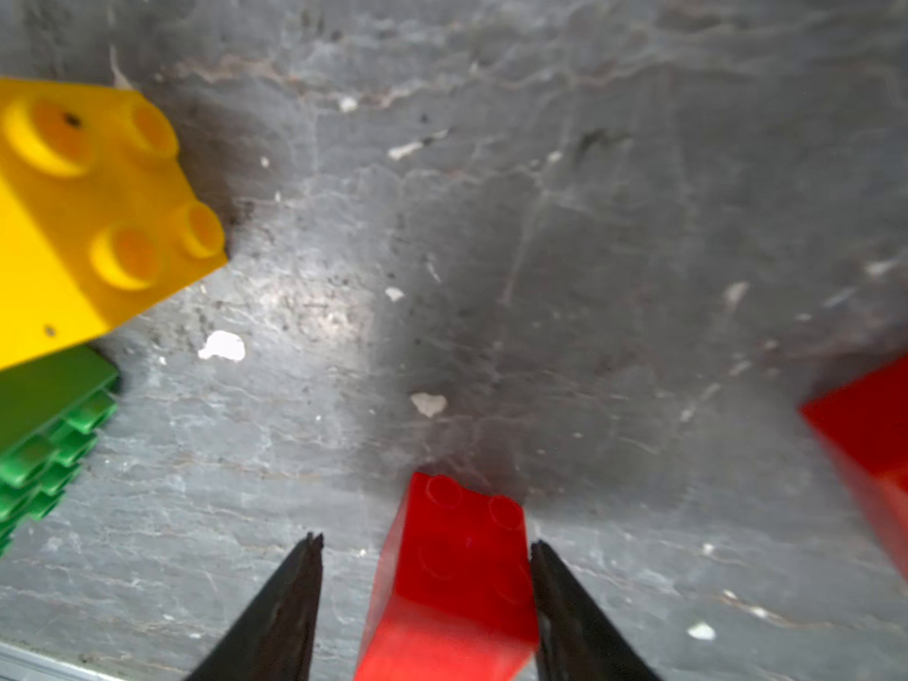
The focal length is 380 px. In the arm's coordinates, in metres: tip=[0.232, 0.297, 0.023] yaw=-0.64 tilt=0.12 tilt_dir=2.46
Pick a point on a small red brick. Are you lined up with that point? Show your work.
Small red brick: at (451, 566)
Going straight down, the gripper lands at: (431, 559)
Error right in the image ≈ 0.005 m
Error up in the image ≈ 0.008 m
Image right, in the arm's axes = (cos(yaw), sin(yaw)) = (cos(-0.64), sin(-0.64)) = (0.802, -0.597)
Image up, in the arm's axes = (-sin(yaw), cos(yaw)) = (0.597, 0.802)
Move = error right × image right + error up × image up = 0.005 × (0.802, -0.597) + 0.008 × (0.597, 0.802) = (0.009, 0.003) m
New position = tip + move = (0.232, 0.297) + (0.009, 0.003) = (0.241, 0.300) m
Distance to move = √(0.009² + 0.003²) = 0.009 m
Lined up (within 0.02 m)? 0.009 < 0.02, so yes
